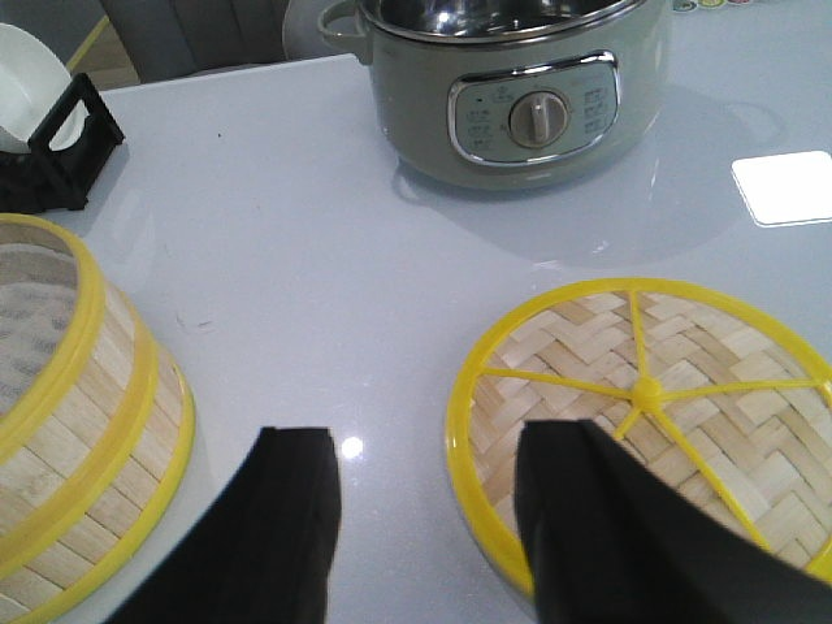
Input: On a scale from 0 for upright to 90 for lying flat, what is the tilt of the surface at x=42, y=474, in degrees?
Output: 0
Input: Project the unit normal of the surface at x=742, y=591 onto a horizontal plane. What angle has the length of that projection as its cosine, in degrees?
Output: 52
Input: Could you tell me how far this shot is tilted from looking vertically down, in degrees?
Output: 42
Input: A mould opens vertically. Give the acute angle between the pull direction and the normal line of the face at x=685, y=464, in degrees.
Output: 7
